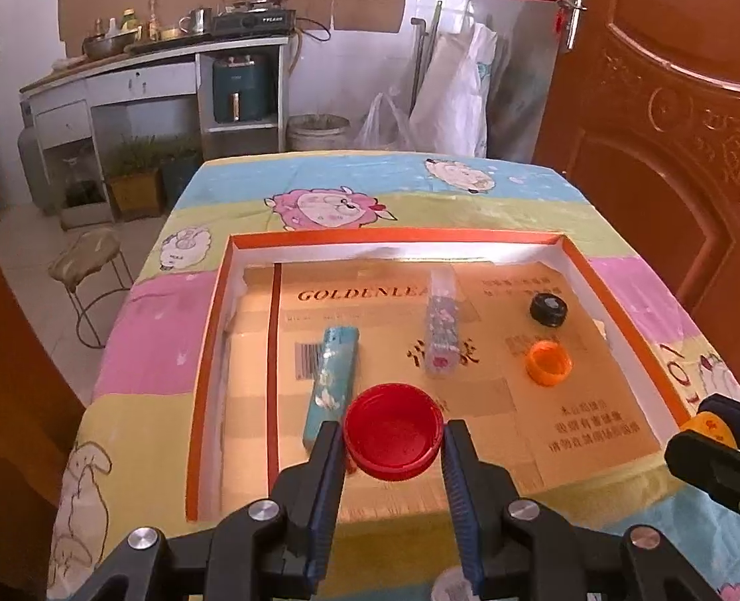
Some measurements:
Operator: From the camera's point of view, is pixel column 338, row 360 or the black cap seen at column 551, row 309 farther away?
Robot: black cap seen at column 551, row 309
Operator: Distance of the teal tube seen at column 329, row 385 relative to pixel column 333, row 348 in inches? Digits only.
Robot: 1
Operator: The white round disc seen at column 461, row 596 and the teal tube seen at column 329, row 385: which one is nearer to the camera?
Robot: white round disc
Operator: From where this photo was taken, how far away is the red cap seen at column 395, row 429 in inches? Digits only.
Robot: 5
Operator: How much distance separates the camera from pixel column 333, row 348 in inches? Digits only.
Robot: 10
